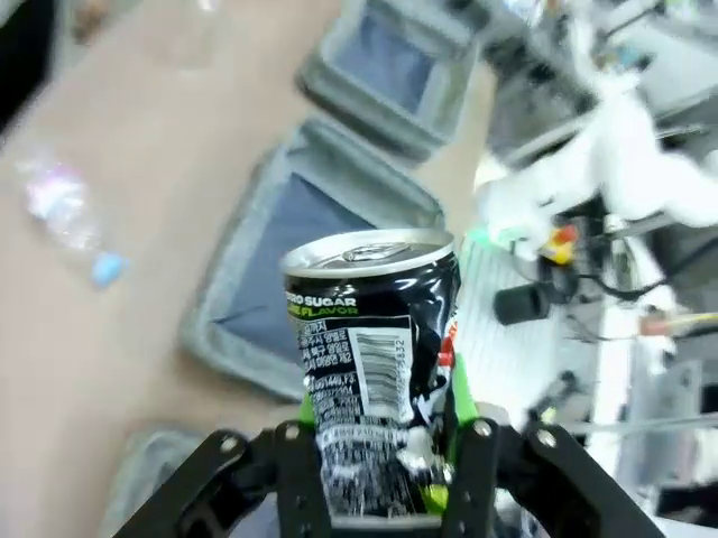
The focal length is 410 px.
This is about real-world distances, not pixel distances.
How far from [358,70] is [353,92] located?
11.7 centimetres

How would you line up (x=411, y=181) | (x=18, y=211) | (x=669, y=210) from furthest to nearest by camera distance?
1. (x=669, y=210)
2. (x=411, y=181)
3. (x=18, y=211)

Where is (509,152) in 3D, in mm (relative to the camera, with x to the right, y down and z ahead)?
(857, -711, 2199)

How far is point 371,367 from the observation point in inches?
4.07

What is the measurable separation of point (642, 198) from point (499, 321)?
0.397 m

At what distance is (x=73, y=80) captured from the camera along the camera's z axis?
353mm

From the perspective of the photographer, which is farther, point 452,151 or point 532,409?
point 532,409

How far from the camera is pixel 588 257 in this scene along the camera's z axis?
3.268 feet

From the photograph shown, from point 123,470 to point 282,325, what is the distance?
227mm

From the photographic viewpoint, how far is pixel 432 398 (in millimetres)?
110

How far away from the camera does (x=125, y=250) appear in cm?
36.5

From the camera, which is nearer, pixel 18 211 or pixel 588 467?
pixel 588 467

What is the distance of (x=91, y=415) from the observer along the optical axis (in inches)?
12.34

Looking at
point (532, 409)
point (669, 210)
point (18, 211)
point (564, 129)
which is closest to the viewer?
point (18, 211)

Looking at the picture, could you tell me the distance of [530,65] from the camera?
1571 mm

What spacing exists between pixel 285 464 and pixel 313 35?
62.6 centimetres

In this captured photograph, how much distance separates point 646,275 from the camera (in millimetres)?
1114

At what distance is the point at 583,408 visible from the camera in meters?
0.829

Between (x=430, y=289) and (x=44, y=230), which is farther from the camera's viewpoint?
(x=44, y=230)

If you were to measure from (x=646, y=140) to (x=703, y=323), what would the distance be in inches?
27.08

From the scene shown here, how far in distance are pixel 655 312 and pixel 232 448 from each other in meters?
1.253

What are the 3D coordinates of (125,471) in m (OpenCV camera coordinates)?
(-0.186, 0.154, 0.255)

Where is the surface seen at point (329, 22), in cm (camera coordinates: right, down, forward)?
(-5.5, -41.2, 57.8)
